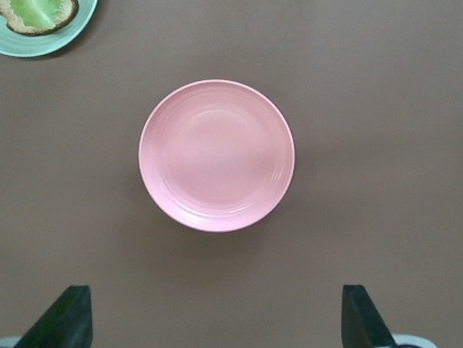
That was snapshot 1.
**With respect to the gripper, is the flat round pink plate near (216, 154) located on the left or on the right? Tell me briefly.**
Left, no doubt.

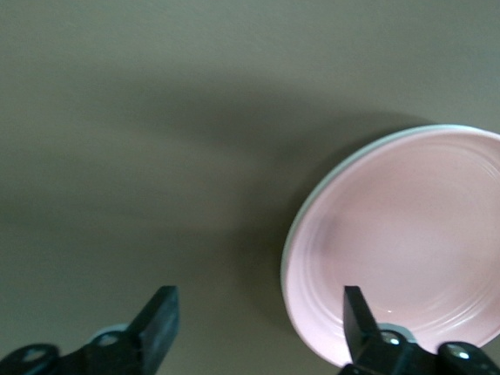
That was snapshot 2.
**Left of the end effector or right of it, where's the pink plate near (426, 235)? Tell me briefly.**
Easy: right.

